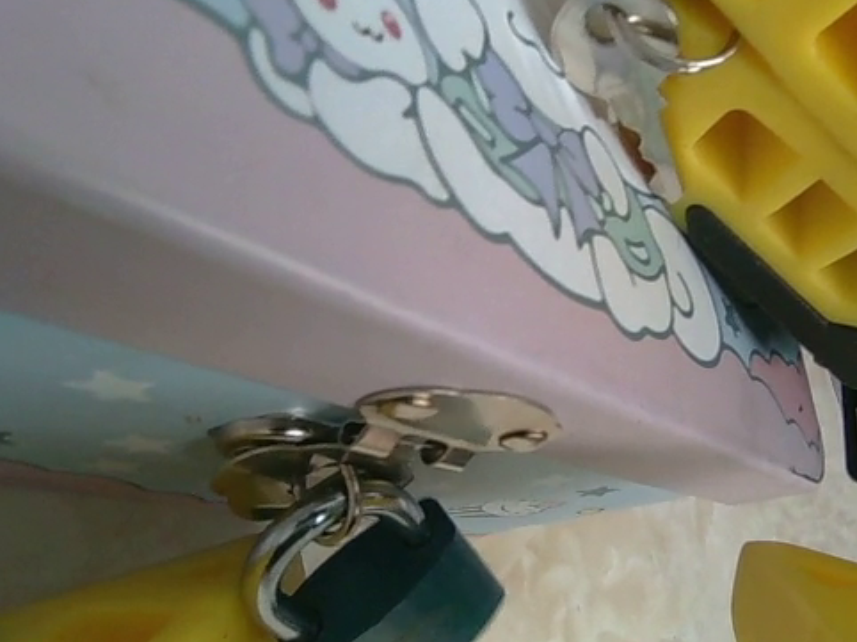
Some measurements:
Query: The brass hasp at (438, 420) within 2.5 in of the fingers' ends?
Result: Yes
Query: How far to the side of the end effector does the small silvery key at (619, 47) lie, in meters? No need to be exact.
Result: It comes to 0.01 m right.
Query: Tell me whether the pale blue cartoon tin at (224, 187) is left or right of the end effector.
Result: For the pale blue cartoon tin at (224, 187), it's left.
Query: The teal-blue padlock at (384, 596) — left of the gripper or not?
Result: Yes
